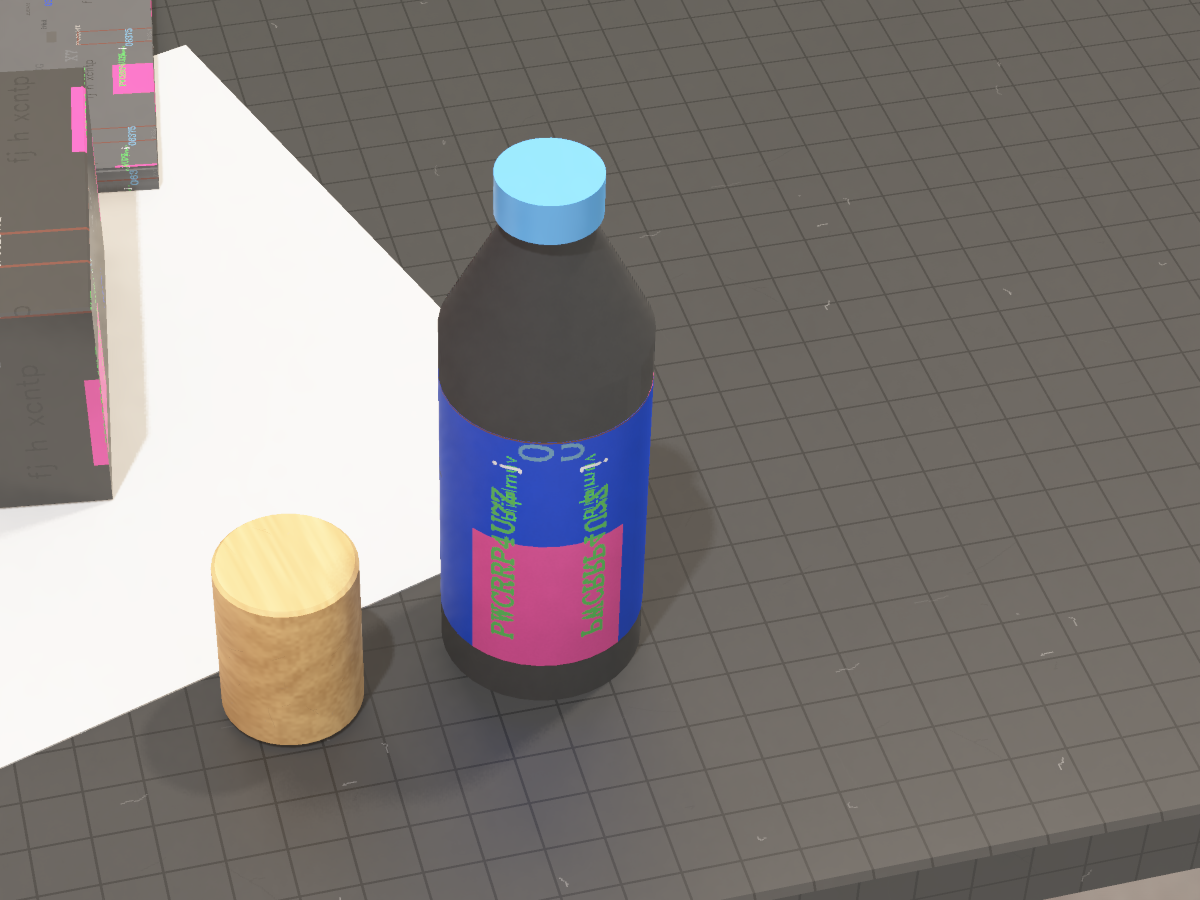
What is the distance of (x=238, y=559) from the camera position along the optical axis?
2.826 feet

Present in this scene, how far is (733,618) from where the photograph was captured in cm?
92.8

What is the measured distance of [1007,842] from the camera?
86.5cm

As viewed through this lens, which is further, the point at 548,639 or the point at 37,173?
the point at 37,173

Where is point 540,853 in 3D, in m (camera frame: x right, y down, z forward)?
(-0.017, 0.114, 0.857)

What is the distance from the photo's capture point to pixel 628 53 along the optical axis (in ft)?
3.764

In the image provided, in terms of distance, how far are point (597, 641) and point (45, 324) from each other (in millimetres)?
190

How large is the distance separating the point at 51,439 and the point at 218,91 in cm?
22.7

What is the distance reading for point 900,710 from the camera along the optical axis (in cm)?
90.1

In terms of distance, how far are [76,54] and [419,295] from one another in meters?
0.181

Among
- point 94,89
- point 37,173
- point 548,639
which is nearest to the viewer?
point 548,639

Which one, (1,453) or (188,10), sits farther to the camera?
(188,10)

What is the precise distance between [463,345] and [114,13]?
1.218ft

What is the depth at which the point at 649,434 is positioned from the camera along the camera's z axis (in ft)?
2.825

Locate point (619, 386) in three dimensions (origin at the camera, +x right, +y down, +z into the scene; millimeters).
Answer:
(5, -17, 827)

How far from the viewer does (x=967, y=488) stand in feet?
3.194

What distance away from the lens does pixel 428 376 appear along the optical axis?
39.61 inches

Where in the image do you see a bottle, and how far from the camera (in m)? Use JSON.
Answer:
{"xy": [544, 436], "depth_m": 0.829}
